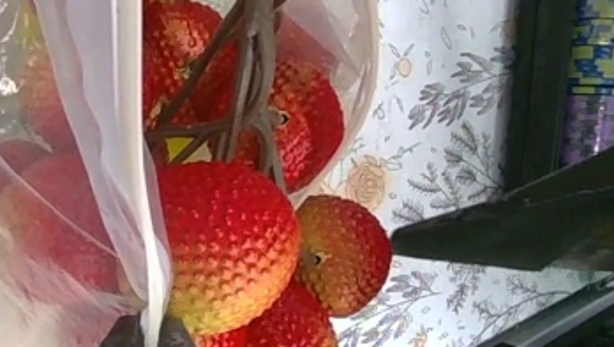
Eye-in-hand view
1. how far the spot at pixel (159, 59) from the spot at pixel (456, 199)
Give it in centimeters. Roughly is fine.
29 centimeters
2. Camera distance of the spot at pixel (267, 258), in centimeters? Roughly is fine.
15 centimeters
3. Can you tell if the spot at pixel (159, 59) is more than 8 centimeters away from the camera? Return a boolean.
true
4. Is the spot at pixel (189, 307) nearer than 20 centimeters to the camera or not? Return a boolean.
true
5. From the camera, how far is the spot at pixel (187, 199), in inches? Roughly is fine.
6 inches
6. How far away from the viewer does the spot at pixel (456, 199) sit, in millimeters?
442 millimeters
